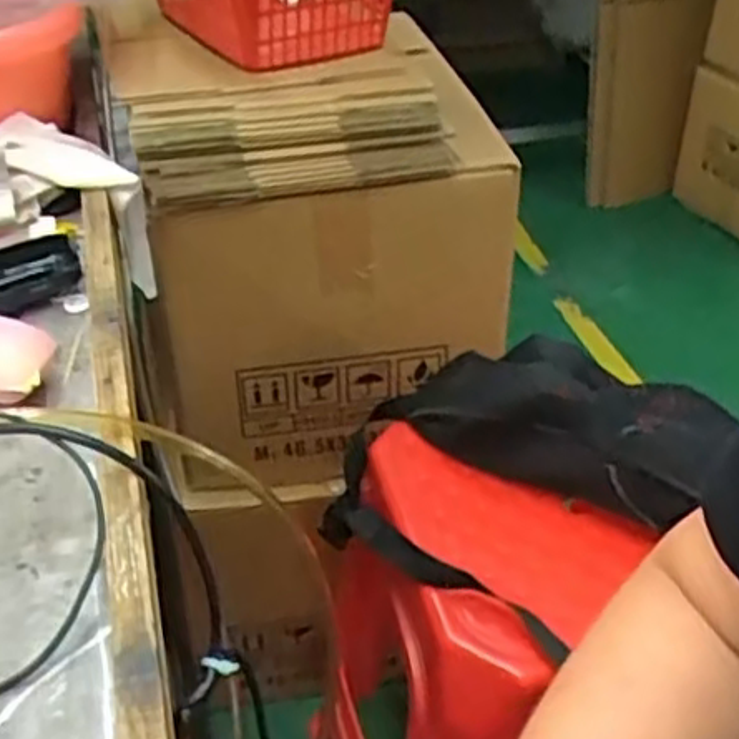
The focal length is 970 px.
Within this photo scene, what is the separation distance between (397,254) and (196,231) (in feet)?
0.582

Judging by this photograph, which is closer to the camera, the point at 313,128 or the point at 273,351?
the point at 313,128

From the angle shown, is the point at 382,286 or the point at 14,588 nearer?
the point at 14,588

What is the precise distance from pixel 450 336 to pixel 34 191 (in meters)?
0.388

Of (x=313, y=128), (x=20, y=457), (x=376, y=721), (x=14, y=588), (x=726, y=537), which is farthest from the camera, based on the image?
(x=376, y=721)

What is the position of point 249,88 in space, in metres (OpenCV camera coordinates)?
(-0.096, -0.225, 0.763)

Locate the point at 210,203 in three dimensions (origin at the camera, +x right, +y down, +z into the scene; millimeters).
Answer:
(-125, -130, 749)

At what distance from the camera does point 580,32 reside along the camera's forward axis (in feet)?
8.343

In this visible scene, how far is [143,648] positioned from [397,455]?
41.0 cm

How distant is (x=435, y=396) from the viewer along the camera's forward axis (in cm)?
76.5

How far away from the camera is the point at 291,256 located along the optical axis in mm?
802

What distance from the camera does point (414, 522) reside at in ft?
2.465

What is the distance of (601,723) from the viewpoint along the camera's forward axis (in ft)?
1.127

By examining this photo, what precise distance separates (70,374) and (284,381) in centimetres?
31.4

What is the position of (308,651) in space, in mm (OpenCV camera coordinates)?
(-67, 306, 1078)

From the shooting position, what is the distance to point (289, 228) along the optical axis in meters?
0.783

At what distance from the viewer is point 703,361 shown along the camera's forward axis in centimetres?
172.2

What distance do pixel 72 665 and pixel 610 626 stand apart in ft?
0.764

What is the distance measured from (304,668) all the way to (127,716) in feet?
2.429

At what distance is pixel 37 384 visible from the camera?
0.555m

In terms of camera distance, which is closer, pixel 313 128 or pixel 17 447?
pixel 17 447

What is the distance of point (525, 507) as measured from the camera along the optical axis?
29.57 inches

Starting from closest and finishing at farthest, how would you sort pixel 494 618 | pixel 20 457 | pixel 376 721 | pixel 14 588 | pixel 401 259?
pixel 14 588 < pixel 20 457 < pixel 494 618 < pixel 401 259 < pixel 376 721
